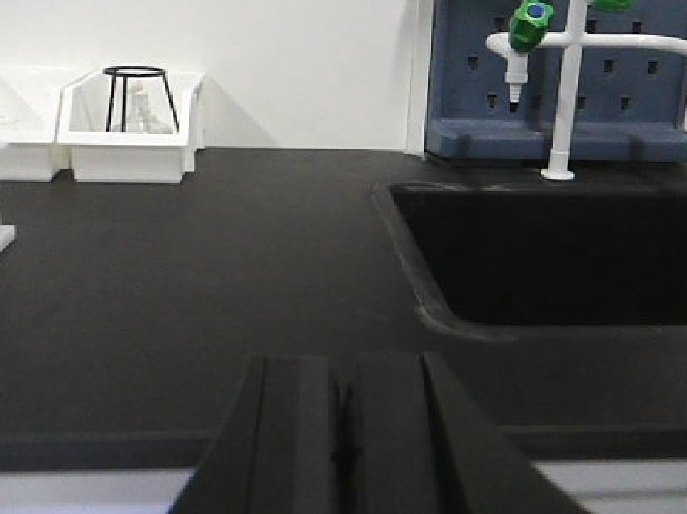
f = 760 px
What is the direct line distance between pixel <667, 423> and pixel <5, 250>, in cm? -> Estimated: 59.1 cm.
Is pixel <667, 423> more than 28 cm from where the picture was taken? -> Yes.
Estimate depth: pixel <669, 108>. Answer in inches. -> I'd estimate 46.9 in.
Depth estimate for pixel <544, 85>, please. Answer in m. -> The depth is 1.163 m.
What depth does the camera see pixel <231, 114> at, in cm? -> Approximately 116.9 cm.
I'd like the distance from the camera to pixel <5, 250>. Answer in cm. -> I'd estimate 73.6 cm.
